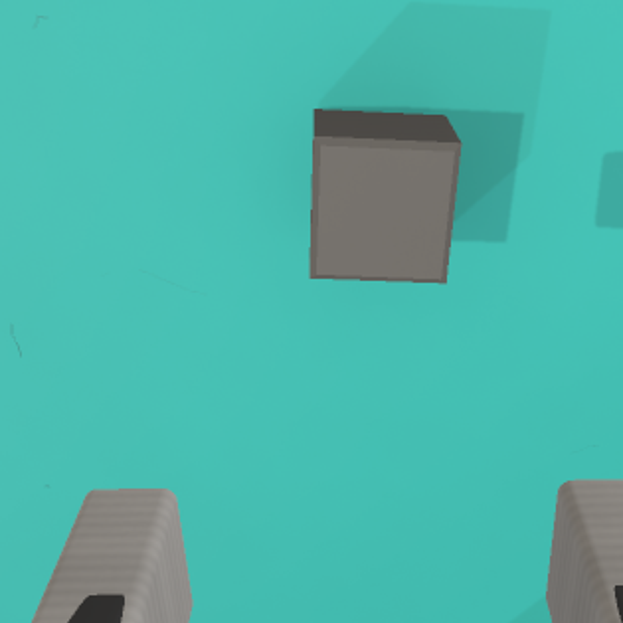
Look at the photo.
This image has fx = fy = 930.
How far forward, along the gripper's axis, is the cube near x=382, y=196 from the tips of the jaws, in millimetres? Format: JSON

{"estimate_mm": 114}

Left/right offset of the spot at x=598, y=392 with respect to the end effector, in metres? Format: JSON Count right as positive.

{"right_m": 0.066}

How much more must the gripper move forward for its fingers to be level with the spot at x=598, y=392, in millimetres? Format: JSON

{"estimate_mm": 145}

